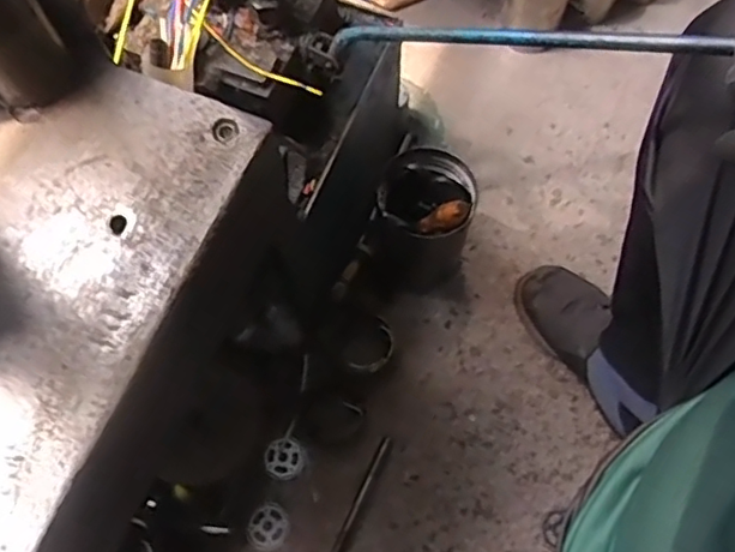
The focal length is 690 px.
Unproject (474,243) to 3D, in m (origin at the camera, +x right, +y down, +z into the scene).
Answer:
(0.150, -0.046, 0.961)

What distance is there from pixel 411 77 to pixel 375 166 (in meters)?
0.20

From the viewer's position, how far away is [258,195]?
82.8 centimetres

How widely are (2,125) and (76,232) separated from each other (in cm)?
11.1

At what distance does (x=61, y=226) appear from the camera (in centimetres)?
48.0

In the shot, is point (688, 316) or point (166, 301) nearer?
point (166, 301)

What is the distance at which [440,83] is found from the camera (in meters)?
1.04

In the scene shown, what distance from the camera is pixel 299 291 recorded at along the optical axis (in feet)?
2.74

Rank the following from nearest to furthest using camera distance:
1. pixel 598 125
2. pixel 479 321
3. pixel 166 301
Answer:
pixel 166 301 → pixel 479 321 → pixel 598 125

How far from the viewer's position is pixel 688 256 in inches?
20.76

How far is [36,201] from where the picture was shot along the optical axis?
0.49 m

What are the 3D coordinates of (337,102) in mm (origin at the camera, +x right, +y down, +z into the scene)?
(-32, -188, 742)

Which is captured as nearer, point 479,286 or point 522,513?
point 522,513

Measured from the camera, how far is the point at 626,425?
790 millimetres

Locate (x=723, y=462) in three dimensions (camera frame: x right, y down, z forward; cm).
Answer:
(19.2, 10.0, 36.8)

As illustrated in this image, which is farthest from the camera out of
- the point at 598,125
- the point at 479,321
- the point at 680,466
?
the point at 598,125

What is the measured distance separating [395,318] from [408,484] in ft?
0.68

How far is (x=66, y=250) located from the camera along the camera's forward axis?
473mm

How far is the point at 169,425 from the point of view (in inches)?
30.41

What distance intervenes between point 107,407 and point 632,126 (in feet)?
2.82

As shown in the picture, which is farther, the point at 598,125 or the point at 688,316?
the point at 598,125

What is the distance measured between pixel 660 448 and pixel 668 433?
11 millimetres

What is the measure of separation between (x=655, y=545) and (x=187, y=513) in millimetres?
573
